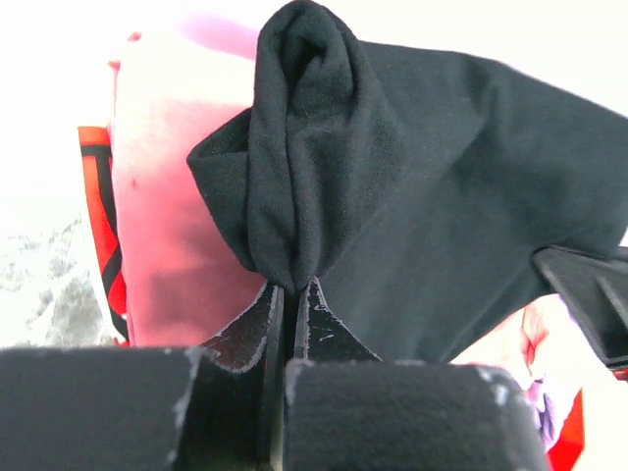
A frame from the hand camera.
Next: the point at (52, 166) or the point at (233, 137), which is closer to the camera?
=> the point at (233, 137)
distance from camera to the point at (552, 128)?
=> ~20.3 cm
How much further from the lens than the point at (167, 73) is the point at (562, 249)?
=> ~3.5 cm
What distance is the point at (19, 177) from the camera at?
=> ~19.8 cm
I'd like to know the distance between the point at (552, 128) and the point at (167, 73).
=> ~20.3 cm
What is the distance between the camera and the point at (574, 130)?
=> ~20.3 cm
